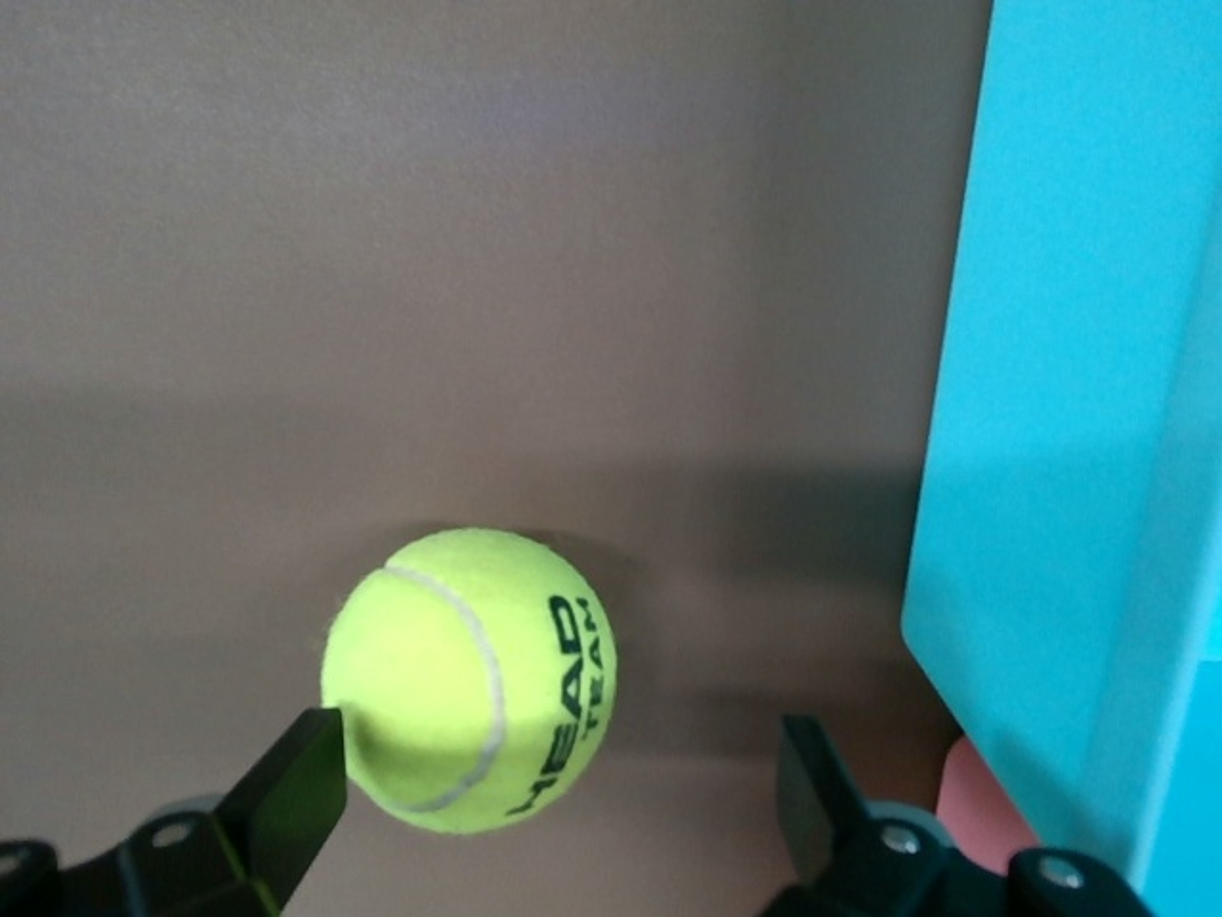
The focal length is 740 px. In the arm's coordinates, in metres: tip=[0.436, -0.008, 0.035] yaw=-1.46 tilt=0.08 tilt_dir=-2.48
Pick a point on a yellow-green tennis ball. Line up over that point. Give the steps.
Yellow-green tennis ball: at (468, 660)
Where the gripper would land: (567, 730)
Gap right in the image: about -0.019 m
Gap up in the image: about 0.022 m
Image right, in the arm's axes = (cos(yaw), sin(yaw)) = (cos(-1.46), sin(-1.46)) = (0.111, -0.994)
Image up, in the arm's axes = (-sin(yaw), cos(yaw)) = (0.994, 0.111)
Move = gap right * image right + gap up * image up = -0.019 * (0.111, -0.994) + 0.022 * (0.994, 0.111) = (0.020, 0.021) m
Goal = tip + move = (0.436, -0.008) + (0.020, 0.021) = (0.456, 0.013) m
Length of the move = sqrt(0.020^2 + 0.021^2) = 0.029 m
Lined up already (within 0.02 m)? 0.029 >= 0.02, so no
